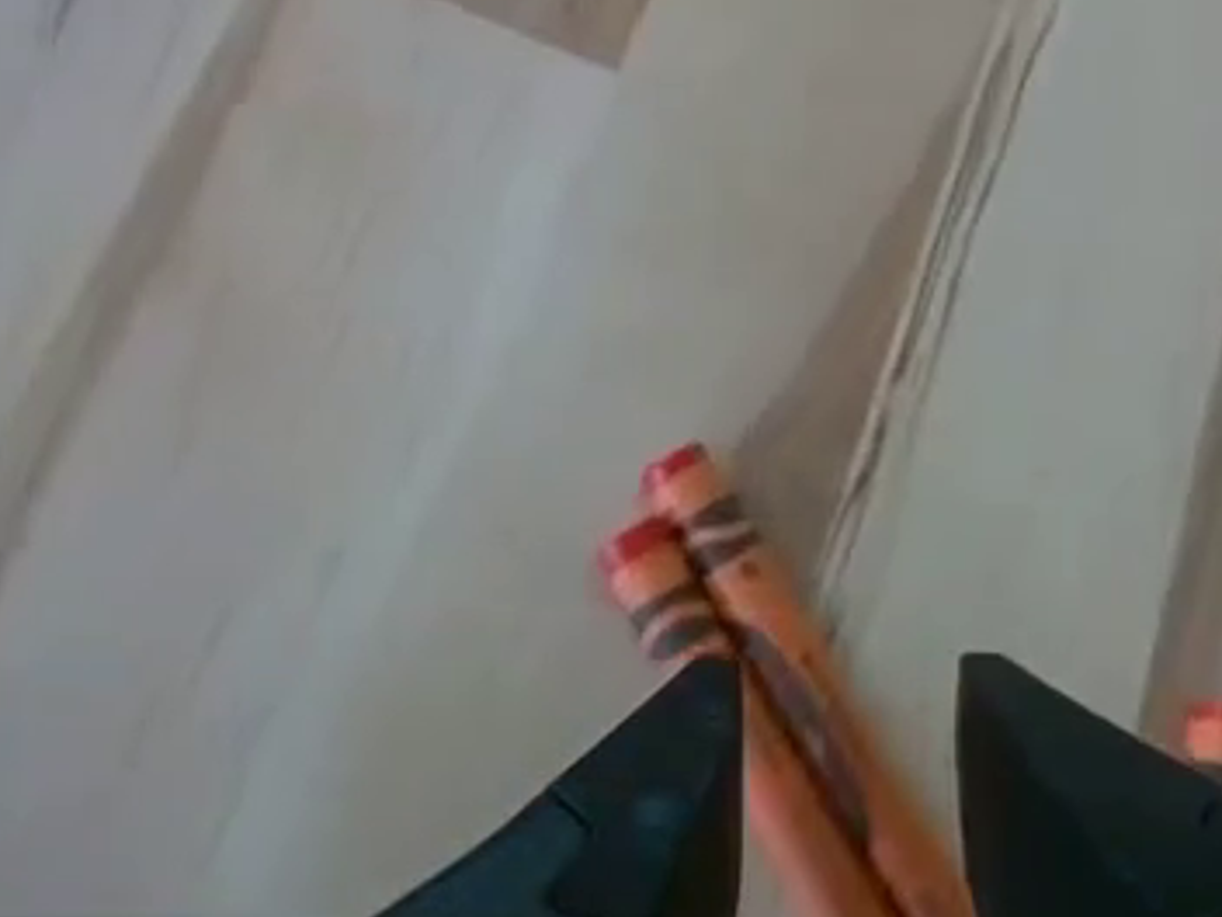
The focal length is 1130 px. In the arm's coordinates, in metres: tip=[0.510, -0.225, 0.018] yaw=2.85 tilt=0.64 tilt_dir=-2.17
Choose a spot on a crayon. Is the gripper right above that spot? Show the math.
Crayon: at (831, 890)
Where the gripper would land: (819, 724)
Error right in the picture ≈ 0.001 m
Error up in the picture ≈ -0.017 m
Picture right, in the arm's axes = (cos(yaw), sin(yaw)) = (cos(2.85), sin(2.85)) = (-0.958, 0.287)
Picture up, in the arm's axes = (-sin(yaw), cos(yaw)) = (-0.287, -0.958)
Move = error right * picture right + error up * picture up = 0.001 * (-0.958, 0.287) + (-0.017) * (-0.287, -0.958) = (0.004, 0.017) m
New position = tip + move = (0.510, -0.225) + (0.004, 0.017) = (0.514, -0.208) m
Distance to move = sqrt(0.004^2 + 0.017^2) = 0.017 m
Lined up (within 0.02 m)? 0.017 < 0.02, so yes
